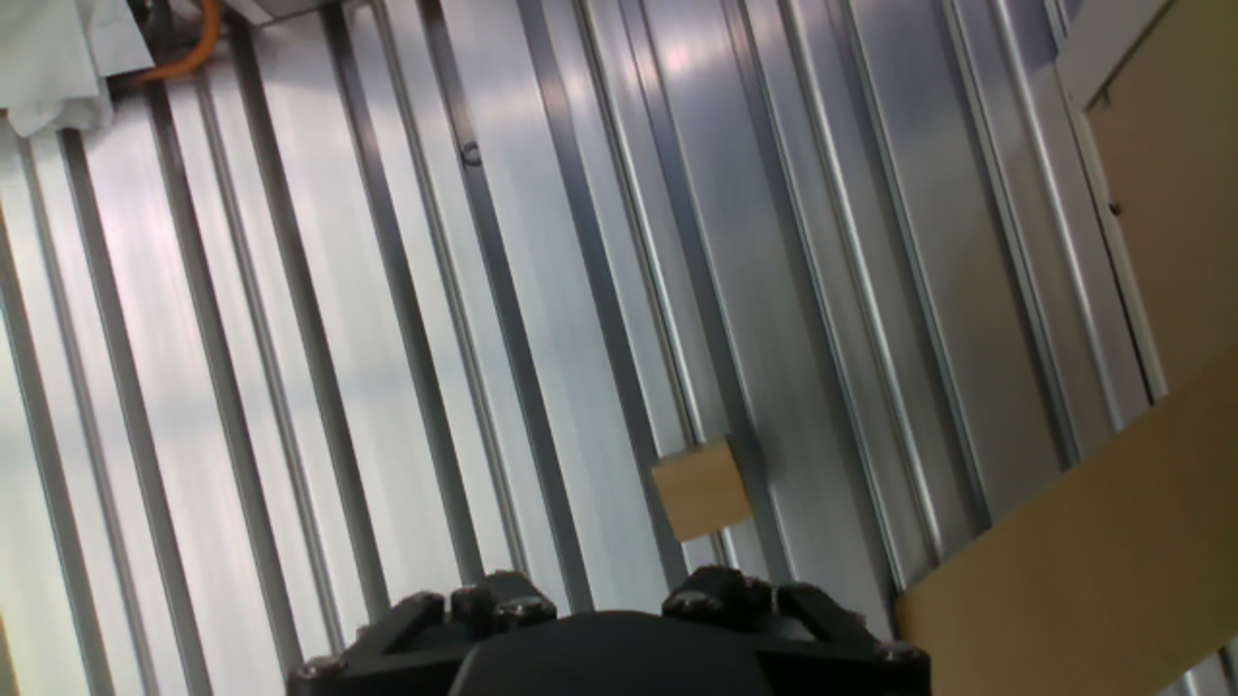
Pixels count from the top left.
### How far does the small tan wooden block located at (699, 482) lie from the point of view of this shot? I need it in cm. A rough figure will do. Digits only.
33

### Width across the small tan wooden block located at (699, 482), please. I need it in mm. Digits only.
30

